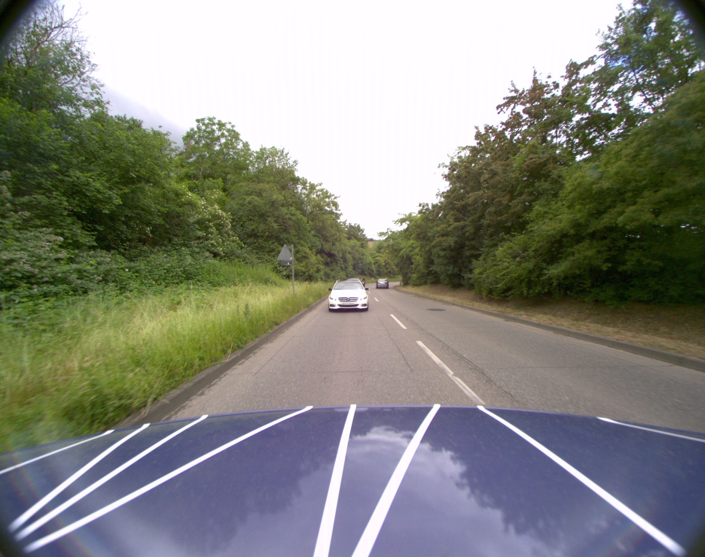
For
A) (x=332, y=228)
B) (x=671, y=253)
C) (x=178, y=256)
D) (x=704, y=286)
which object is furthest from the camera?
(x=332, y=228)

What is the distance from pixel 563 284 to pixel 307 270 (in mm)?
20115

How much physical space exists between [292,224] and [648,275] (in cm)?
2330

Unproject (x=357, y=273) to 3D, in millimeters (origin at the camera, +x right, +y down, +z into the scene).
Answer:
(1031, -1970, 63370)

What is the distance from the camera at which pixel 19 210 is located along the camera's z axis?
768 centimetres

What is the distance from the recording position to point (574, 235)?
6.99 m

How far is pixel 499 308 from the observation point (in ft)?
36.4

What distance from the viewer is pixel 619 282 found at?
23.8 feet

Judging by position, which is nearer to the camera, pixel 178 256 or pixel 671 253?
pixel 671 253

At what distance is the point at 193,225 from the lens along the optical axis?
64.4ft

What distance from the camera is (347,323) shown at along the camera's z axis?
906 cm

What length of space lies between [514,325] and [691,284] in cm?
365

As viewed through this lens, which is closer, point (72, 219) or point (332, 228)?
point (72, 219)

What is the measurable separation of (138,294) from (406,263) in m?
29.3

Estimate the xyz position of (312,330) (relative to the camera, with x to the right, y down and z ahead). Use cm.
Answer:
(-134, 159, 805)

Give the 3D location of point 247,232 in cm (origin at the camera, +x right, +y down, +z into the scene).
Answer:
(-949, -438, 2218)

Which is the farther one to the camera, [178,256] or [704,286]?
[178,256]

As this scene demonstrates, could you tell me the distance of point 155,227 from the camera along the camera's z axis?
14581 mm

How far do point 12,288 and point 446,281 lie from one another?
63.7 ft

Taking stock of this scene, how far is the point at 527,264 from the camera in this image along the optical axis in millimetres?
9676

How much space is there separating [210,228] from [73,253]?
39.1 ft

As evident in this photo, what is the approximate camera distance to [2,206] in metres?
7.53

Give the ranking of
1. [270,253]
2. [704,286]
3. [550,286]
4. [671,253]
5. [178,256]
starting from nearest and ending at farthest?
[671,253]
[704,286]
[550,286]
[178,256]
[270,253]
